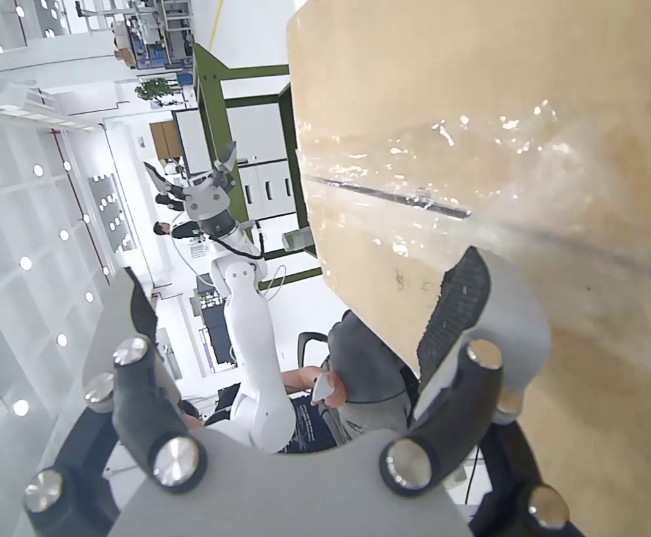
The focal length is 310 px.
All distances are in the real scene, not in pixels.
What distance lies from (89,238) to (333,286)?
747.0 cm

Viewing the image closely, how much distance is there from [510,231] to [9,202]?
6580 mm

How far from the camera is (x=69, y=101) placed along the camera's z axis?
16.458 feet

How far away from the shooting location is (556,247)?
97 millimetres

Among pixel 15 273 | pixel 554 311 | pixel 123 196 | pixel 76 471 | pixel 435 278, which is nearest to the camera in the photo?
pixel 76 471

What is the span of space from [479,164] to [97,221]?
751.6cm

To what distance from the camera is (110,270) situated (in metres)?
6.08

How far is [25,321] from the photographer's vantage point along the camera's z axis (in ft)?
13.41

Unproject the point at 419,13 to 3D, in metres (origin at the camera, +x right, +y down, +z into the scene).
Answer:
(0.037, -0.101, 0.114)

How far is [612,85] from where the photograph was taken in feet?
0.23

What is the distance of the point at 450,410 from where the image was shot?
6.9 cm

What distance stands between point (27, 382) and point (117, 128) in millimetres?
4538

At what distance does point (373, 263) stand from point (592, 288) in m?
0.13

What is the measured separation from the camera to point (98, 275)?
5.91 meters

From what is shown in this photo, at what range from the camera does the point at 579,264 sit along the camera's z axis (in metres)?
0.09

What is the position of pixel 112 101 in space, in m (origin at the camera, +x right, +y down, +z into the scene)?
(-4.099, -3.189, 5.228)

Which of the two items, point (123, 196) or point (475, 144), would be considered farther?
point (123, 196)

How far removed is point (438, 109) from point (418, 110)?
12 mm

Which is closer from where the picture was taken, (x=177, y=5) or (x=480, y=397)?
(x=480, y=397)

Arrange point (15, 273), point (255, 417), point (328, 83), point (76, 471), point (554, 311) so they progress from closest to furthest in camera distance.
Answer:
1. point (76, 471)
2. point (554, 311)
3. point (328, 83)
4. point (255, 417)
5. point (15, 273)

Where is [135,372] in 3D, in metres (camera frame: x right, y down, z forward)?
(-0.047, 0.026, 0.071)

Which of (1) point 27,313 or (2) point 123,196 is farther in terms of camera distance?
(2) point 123,196

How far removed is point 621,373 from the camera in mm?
88
